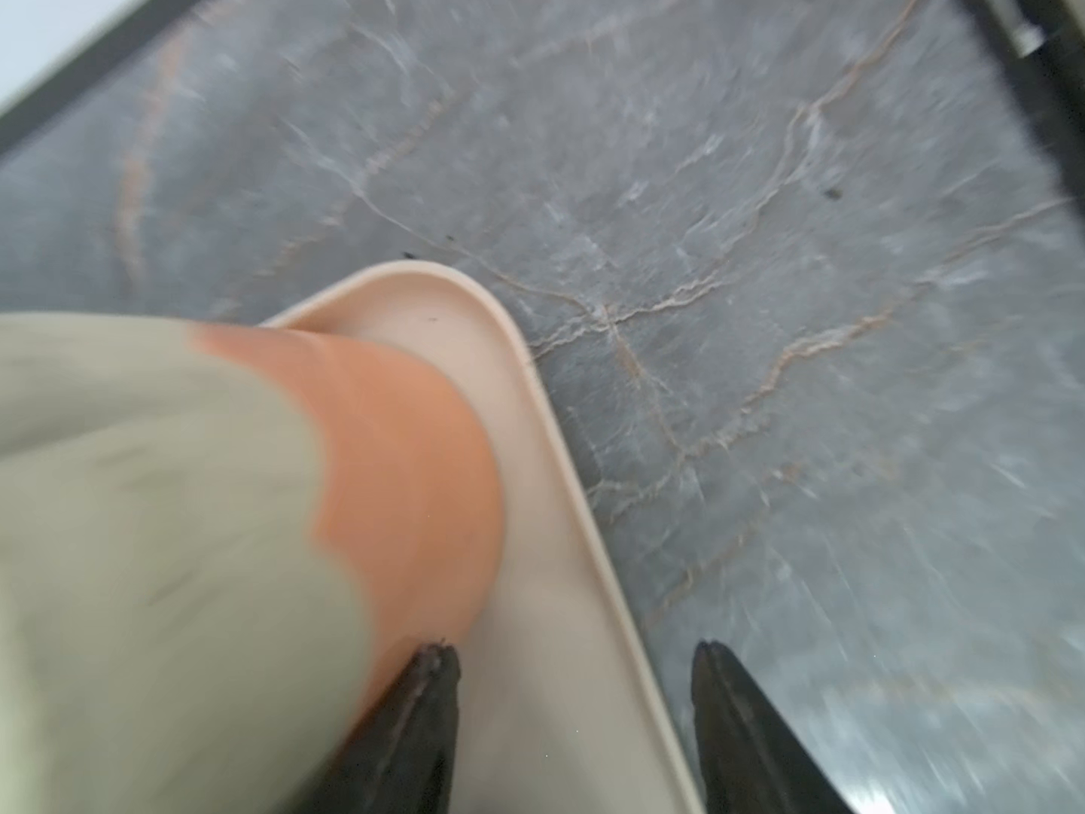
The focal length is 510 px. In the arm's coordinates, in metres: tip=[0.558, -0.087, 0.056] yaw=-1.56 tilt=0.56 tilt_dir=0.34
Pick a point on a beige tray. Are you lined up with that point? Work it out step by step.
Beige tray: at (568, 755)
Spot straight below the gripper: (595, 598)
Gap right in the picture ≈ -0.007 m
Gap up in the picture ≈ -0.038 m
Picture right, in the arm's axes = (cos(yaw), sin(yaw)) = (cos(-1.56), sin(-1.56)) = (0.011, -1.000)
Picture up, in the arm's axes = (-sin(yaw), cos(yaw)) = (1.000, 0.011)
Move = gap right × picture right + gap up × picture up = -0.007 × (0.011, -1.000) + (-0.038) × (1.000, 0.011) = (-0.038, 0.007) m
Target = tip + move = (0.558, -0.087) + (-0.038, 0.007) = (0.520, -0.080) m
Length of the move = √((-0.038)² + 0.007²) = 0.039 m
Lined up (within 0.02 m)? 0.039 ≥ 0.02, so no
